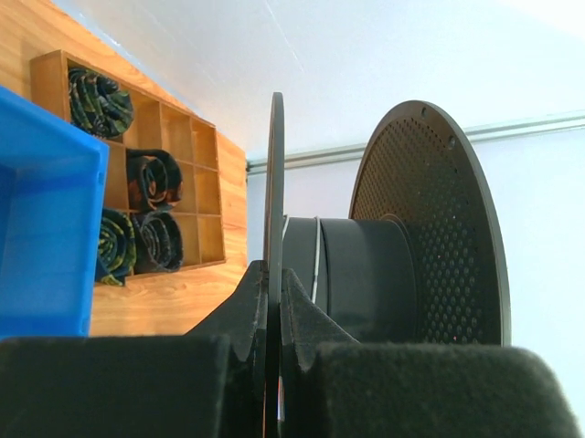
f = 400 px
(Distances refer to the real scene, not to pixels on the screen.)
As the crow flies, the point at <247, 338> to the point at <394, 365> is 0.05 m.
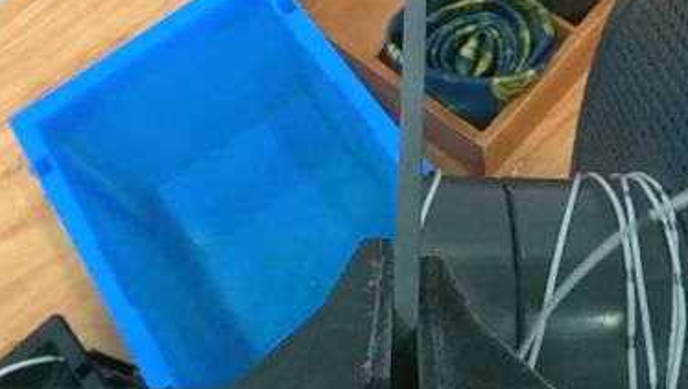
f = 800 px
As the crow flies, the point at <37, 56> to the point at <249, 227> is 0.21 m.
